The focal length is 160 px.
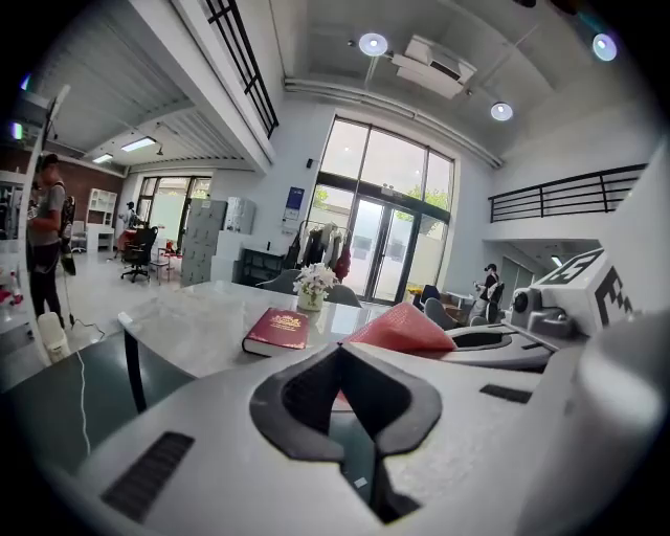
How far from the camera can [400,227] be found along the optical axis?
364.8 centimetres

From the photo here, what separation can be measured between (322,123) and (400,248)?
11.817ft

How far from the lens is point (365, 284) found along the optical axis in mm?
3699

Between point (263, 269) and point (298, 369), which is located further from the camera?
point (263, 269)

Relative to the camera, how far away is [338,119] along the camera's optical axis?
3213 millimetres

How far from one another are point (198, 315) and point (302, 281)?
433 millimetres

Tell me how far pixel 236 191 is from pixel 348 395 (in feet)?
13.246

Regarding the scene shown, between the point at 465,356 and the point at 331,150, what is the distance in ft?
14.212

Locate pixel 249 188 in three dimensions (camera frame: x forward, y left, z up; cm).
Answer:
(299.4, 188.6, 169.5)

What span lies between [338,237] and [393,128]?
3393mm

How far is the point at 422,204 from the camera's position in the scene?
3577 mm

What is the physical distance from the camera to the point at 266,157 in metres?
2.694

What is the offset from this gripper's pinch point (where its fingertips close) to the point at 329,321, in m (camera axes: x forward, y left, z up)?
(0.554, 0.039, -0.186)

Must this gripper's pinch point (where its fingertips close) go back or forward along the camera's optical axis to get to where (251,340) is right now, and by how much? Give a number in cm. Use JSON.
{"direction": "forward", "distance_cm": 23.7}

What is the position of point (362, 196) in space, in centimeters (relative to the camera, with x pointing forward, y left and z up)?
(348.3, -61.2, 164.4)

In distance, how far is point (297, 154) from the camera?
3020 millimetres

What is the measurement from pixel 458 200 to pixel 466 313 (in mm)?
2870

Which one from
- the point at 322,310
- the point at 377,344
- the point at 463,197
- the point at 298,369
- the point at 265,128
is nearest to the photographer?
the point at 298,369

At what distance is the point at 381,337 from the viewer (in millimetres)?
101

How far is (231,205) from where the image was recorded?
104.88 inches

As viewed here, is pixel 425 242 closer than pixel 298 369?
No

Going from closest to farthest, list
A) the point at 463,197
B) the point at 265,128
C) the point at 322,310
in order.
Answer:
the point at 322,310
the point at 265,128
the point at 463,197

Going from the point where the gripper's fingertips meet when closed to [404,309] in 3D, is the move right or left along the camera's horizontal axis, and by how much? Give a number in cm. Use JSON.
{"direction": "right", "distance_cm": 3.8}

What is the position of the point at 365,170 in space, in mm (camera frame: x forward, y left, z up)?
(3441, -709, 2333)

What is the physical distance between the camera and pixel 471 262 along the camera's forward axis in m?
3.515

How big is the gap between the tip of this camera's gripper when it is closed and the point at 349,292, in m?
1.078

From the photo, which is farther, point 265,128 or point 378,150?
point 378,150
